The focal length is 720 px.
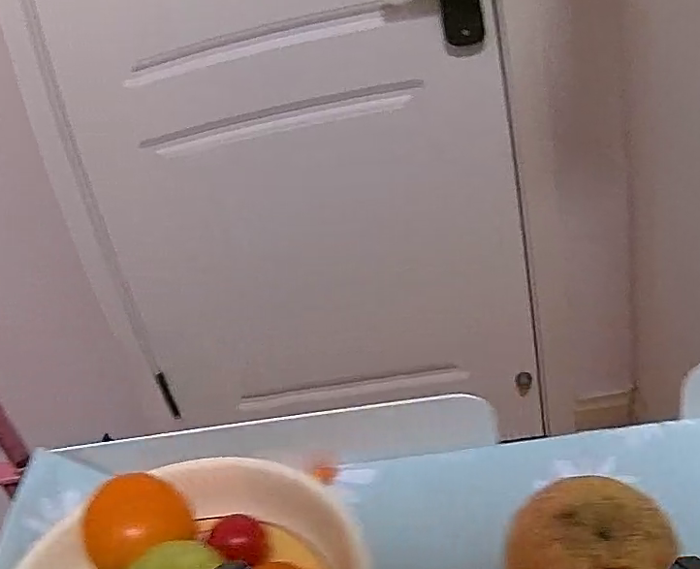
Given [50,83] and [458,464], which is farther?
[50,83]

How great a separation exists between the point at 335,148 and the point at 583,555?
103.9 centimetres

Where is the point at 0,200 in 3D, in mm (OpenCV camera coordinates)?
(-585, -158, 1108)

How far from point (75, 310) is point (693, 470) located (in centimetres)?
118.9

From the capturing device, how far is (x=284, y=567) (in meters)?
0.297

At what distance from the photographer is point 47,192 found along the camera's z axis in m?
1.245

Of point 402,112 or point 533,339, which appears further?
point 533,339

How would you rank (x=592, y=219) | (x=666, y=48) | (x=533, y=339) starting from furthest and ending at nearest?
(x=533, y=339) > (x=592, y=219) > (x=666, y=48)

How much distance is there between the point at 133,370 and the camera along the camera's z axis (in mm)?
1448

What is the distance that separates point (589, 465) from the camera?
0.351 m

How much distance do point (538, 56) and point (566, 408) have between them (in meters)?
0.717

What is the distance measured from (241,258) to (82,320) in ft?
1.080

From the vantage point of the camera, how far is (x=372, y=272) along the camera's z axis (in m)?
1.317

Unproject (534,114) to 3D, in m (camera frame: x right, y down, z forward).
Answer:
(0.294, -0.286, 1.147)

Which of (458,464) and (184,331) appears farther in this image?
(184,331)

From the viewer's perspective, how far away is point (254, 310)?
1375 millimetres

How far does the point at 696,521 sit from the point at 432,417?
147 mm

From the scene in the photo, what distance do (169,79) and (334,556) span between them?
103.3 centimetres

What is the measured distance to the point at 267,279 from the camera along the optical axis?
4.397ft

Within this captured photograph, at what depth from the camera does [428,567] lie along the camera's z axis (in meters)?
0.320

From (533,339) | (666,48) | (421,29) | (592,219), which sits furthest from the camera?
(533,339)

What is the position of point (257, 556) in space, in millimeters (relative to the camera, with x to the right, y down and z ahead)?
(-47, 127, 326)

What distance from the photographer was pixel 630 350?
53.06 inches
